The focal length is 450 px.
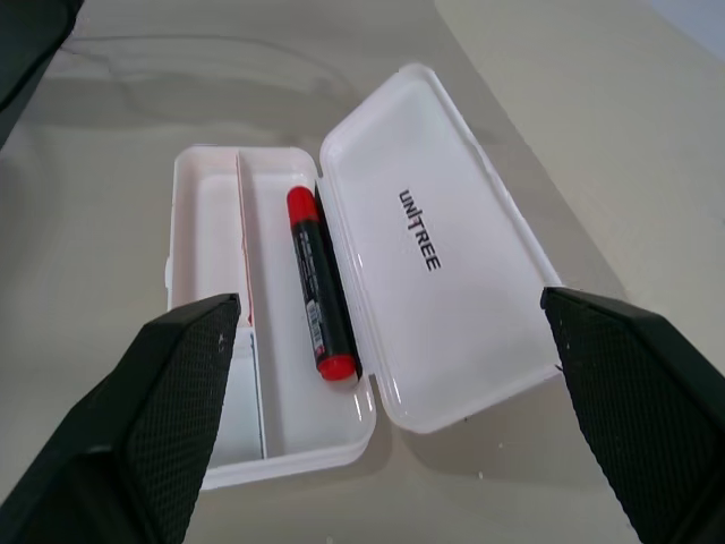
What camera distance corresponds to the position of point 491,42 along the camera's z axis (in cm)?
47.2

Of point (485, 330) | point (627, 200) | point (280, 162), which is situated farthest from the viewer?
point (627, 200)

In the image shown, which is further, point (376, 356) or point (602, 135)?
point (602, 135)

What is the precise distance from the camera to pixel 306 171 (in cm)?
29.1

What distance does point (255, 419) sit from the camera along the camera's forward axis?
0.196 meters

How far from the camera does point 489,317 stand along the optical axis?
7.22 inches

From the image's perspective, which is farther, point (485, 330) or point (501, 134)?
point (501, 134)

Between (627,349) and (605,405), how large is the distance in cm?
1.1

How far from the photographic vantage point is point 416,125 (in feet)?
0.809

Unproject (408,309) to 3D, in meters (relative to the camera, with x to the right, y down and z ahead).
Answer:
(0.024, 0.019, 0.213)

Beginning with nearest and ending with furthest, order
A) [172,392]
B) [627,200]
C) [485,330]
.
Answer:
[172,392] < [485,330] < [627,200]

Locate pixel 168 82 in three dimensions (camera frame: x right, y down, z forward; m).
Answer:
(-0.148, -0.147, 0.347)

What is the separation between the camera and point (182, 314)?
0.268 ft

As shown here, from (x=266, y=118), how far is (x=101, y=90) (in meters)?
0.125

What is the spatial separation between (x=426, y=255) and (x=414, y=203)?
0.032 meters

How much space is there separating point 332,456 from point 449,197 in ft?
0.424

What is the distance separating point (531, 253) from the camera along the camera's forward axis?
17.8 centimetres

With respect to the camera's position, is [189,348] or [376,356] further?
[376,356]

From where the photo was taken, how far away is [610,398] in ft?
0.250

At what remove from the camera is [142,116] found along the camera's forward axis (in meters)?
0.319

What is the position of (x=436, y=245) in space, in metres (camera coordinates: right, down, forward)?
(0.038, -0.012, 0.214)

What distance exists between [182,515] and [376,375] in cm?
14.1

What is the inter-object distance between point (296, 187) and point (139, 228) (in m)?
0.094
